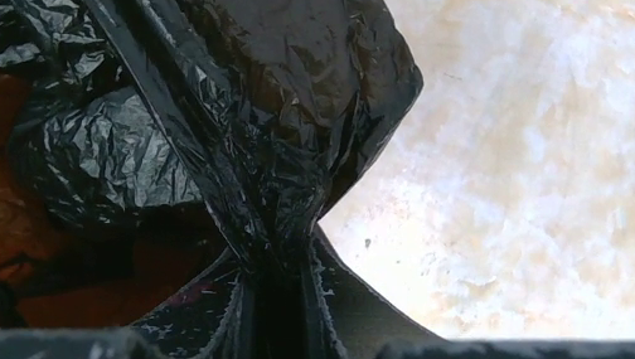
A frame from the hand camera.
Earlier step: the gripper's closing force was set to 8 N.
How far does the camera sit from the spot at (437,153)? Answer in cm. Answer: 38.2
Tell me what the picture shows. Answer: A close view of shiny black plastic bunched together at the dark gripper, with a pale mottled surface on the right and something reddish-brown on the left.
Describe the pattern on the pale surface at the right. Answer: It has a mottled, cloudy pattern of white and beige patches.
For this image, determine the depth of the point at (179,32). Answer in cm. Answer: 10.7
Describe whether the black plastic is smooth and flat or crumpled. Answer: The black plastic is crumpled and bunched together.
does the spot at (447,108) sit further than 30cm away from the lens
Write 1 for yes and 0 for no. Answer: 1
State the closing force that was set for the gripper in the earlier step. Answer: 8 N
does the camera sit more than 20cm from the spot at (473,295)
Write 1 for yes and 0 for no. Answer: 1
